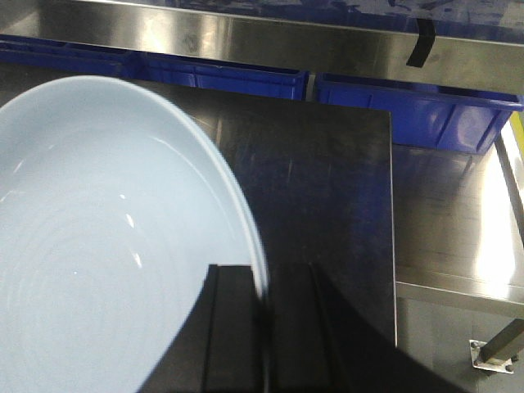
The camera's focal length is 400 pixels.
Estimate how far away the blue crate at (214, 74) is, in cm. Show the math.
Physical span ≈ 42.6 cm
Edge pixels: (143, 66), (304, 86)
Span in pixels = √((304 − 143)² + (86 − 66)²) = 162 px
Depth = focal length × physical span ÷ span in pixels = 400 × 42.6 ÷ 162 = 105.2 cm
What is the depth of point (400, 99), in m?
1.005
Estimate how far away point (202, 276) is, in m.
0.159
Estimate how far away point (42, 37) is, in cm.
51.4
